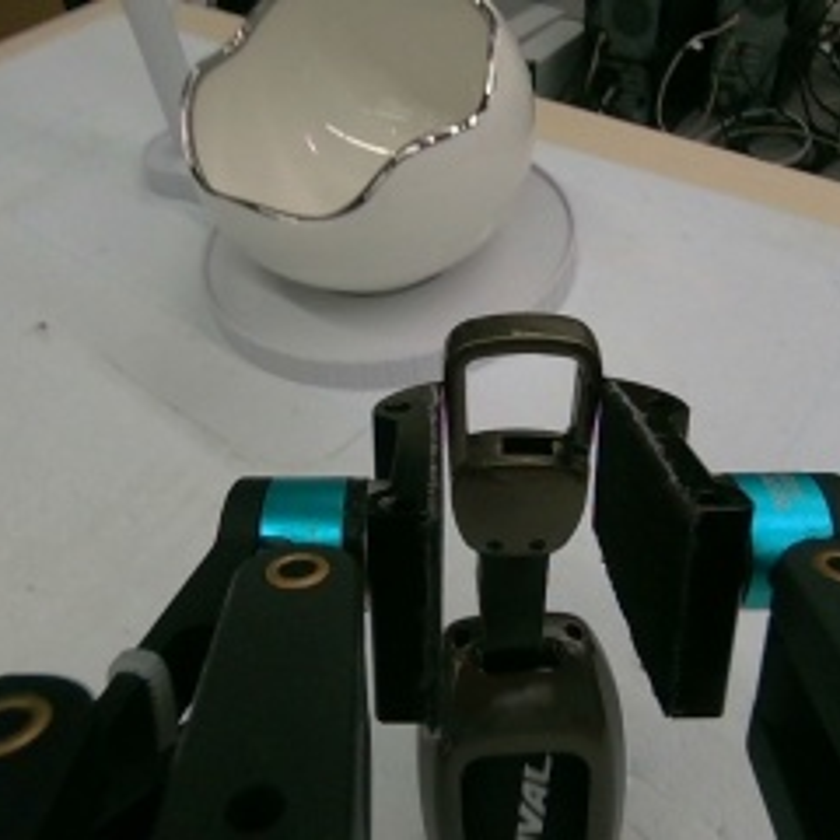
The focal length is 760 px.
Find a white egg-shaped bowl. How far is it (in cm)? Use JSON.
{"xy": [351, 162], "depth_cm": 33.5}
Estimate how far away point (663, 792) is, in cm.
19.4
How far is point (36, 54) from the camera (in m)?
0.555
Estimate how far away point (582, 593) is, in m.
0.234
